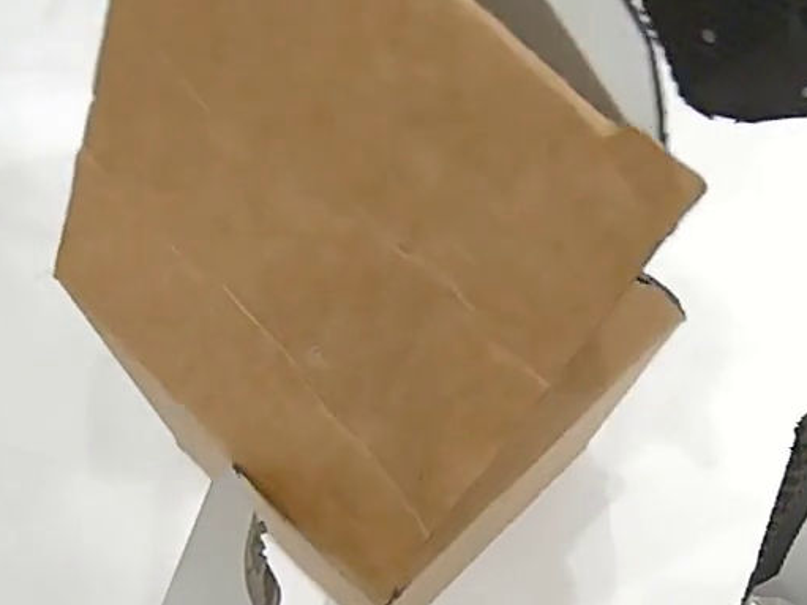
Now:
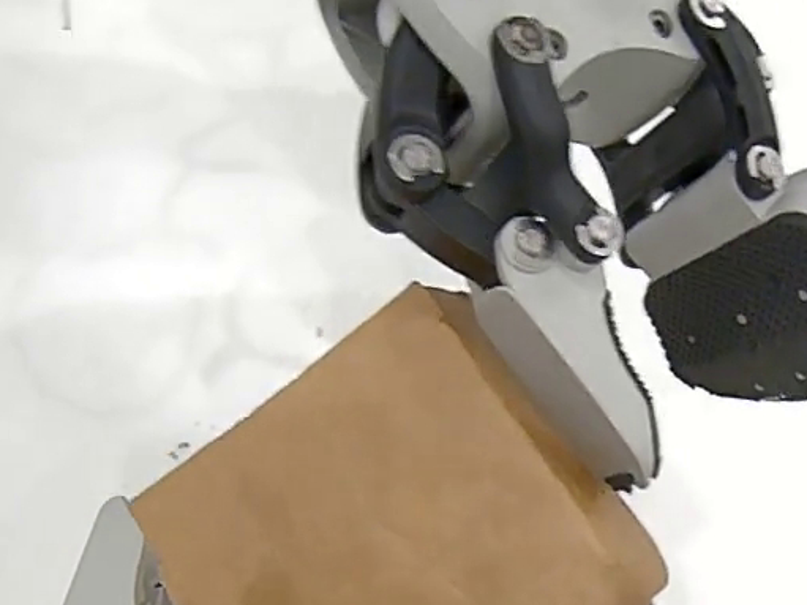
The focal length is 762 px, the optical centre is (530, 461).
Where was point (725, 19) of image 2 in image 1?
out of view
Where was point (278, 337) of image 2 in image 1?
hidden
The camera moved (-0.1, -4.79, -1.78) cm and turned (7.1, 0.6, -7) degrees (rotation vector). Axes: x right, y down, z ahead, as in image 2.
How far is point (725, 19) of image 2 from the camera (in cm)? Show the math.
Match in image 1: out of view, so can't triangulate
Estimated depth ≈ 14.2 cm
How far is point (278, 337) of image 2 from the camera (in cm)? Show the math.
Match in image 1: hidden, so can't triangulate
Estimated depth ≈ 27.8 cm
